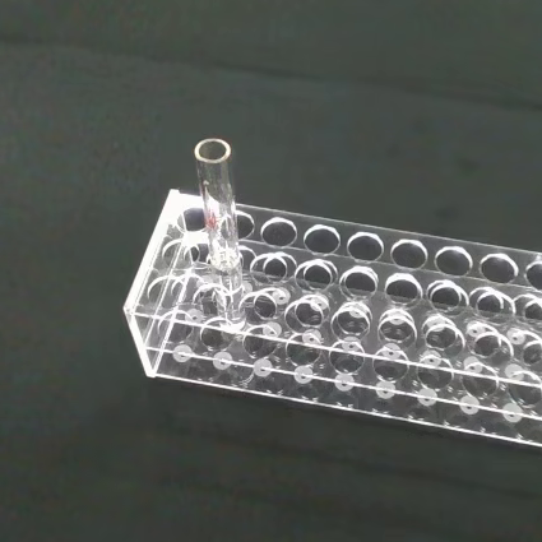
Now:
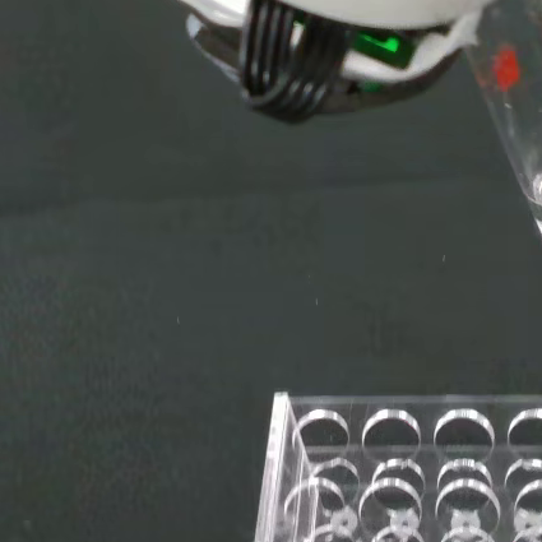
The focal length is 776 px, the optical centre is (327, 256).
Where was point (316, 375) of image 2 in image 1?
hidden
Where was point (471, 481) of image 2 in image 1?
[279, 260]
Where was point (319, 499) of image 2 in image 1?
[188, 256]
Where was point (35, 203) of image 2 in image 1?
[24, 31]
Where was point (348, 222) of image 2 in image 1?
[258, 95]
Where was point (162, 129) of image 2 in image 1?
out of view
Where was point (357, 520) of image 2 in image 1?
[208, 272]
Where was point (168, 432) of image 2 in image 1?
[100, 212]
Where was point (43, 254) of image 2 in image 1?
[26, 72]
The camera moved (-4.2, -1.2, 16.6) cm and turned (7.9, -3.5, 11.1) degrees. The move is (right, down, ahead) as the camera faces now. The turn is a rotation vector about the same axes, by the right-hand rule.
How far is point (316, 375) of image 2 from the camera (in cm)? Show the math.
Match in image 1: hidden, so can't triangulate
Estimated depth ~ 36.6 cm
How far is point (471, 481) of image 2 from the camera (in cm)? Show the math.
Match in image 1: (279, 260)
Lens distortion: small
Corrected for the turn = (279, 260) rotated by (-7.9, 3.5, -11.1) degrees = (338, 372)
Shift in x = 338 - 471 = -133 px
Pixels from centre = 338 - 327 = 11 px
Depth = (focal length * move right - pixels from centre * move ahead) / shift = (776 * (-4.2) - 11 * 16.6) / (-133) = (-3259.2 - 182.6) / (-133) = -3441.8 / (-133) = 25.9 cm
